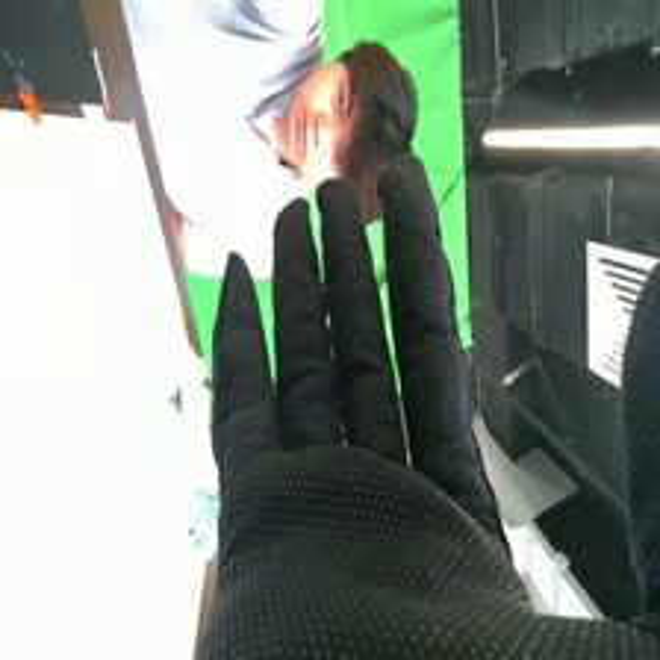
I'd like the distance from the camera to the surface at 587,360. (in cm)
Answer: about 203.0 cm
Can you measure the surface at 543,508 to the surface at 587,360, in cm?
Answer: about 120.0 cm
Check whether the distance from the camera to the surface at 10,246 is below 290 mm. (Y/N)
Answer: Y
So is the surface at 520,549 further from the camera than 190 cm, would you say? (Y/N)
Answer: Y
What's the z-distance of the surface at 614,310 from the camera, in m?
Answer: about 1.821 m
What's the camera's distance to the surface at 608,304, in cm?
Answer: about 184.6 cm
